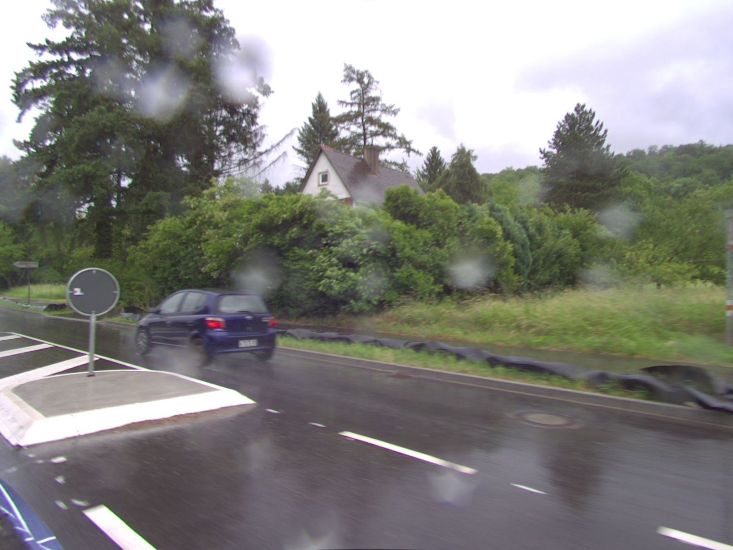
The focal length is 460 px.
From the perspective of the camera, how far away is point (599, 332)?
415 inches

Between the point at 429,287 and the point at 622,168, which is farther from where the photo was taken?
the point at 622,168

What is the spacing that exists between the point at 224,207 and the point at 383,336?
29.3 ft

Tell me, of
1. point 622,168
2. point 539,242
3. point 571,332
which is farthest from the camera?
point 622,168

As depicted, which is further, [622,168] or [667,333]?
[622,168]

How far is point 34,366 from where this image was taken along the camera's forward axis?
8.85m

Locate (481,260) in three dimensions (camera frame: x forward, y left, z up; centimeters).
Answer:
(1619, -407, 49)

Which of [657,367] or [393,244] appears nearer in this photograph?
[657,367]

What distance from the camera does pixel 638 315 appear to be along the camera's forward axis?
10.3m

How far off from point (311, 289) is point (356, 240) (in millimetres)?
2124

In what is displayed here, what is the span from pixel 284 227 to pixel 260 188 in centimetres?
508

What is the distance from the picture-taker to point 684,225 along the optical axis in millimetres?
24382

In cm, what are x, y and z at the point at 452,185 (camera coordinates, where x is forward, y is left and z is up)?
(6018, -1131, 1141)

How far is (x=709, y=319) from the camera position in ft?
32.6

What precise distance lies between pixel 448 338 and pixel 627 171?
5163 cm

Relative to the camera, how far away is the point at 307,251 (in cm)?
1484

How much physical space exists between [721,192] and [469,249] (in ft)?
202

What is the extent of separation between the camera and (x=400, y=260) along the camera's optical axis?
1434cm

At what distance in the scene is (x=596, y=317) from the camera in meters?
10.6

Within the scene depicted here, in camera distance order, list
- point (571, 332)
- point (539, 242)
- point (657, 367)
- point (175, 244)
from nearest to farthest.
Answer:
point (657, 367), point (571, 332), point (175, 244), point (539, 242)

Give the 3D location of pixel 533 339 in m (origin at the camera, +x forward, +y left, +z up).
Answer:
(10.76, -3.93, -1.48)

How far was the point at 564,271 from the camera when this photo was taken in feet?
93.6

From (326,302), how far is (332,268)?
1106mm
